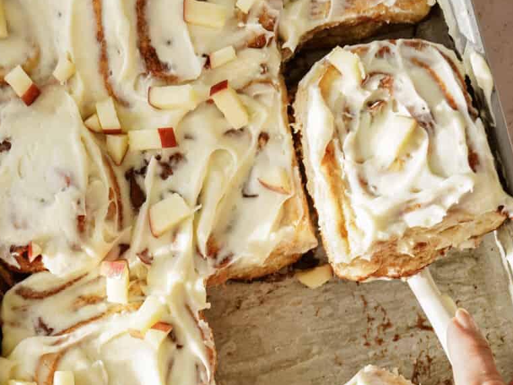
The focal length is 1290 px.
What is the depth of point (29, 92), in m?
0.532
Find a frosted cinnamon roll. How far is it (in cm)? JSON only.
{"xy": [394, 157], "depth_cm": 53.6}
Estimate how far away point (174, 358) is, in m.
0.536
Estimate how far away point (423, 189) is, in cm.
53.3
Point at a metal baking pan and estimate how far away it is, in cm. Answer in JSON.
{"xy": [272, 334], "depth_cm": 58.5}
